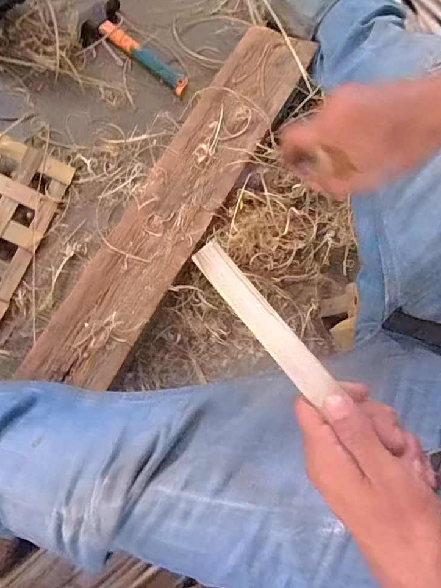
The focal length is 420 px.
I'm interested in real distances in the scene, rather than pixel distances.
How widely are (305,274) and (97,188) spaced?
33.4cm

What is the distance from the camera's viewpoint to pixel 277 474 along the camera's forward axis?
0.37 m

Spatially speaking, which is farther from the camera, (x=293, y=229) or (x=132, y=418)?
(x=293, y=229)

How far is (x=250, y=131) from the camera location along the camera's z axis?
0.60 meters

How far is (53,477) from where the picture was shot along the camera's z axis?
0.37 metres

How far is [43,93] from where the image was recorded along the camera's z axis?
628mm

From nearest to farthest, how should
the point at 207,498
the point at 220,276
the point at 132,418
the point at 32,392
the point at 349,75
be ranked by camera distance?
the point at 220,276 → the point at 207,498 → the point at 132,418 → the point at 32,392 → the point at 349,75

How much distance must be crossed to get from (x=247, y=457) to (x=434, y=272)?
0.25m

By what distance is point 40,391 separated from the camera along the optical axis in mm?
448

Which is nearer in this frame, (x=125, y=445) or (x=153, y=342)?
(x=125, y=445)

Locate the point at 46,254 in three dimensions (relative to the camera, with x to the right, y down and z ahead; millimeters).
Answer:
(-257, -58, 585)

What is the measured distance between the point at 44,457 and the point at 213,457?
0.522 feet

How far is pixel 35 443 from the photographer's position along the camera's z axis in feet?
1.30

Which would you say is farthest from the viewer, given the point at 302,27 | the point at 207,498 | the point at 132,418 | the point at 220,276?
the point at 302,27

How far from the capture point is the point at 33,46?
2.082 feet

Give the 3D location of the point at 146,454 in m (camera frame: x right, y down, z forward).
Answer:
(-0.068, 0.140, 0.373)

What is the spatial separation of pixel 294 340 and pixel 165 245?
0.31 metres

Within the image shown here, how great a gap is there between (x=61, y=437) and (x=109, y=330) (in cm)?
16.0

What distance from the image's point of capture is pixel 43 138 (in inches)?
23.86

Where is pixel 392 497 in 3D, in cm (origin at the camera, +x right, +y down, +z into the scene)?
(9.3, 11.2, 25.5)

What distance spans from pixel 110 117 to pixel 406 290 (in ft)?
1.60

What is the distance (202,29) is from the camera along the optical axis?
685 millimetres

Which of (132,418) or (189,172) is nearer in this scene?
(132,418)
